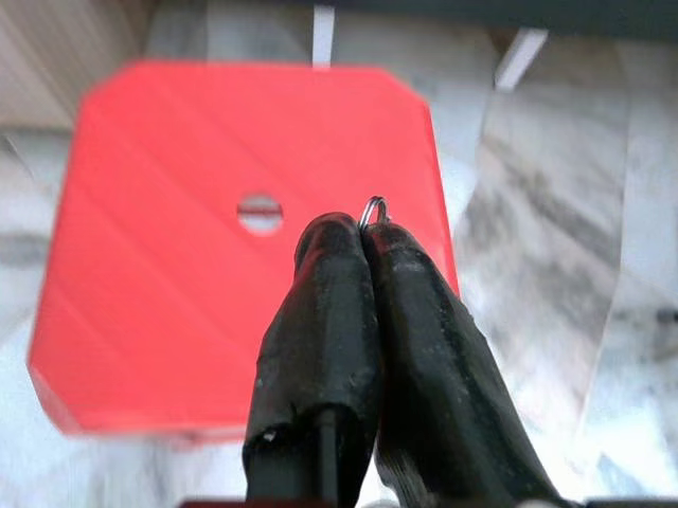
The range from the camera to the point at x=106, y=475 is 60.2 cm.
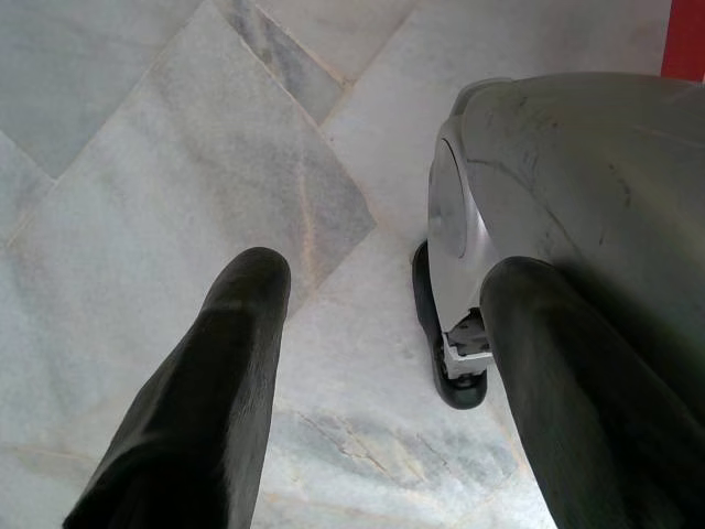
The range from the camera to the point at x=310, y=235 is 55.0 cm.
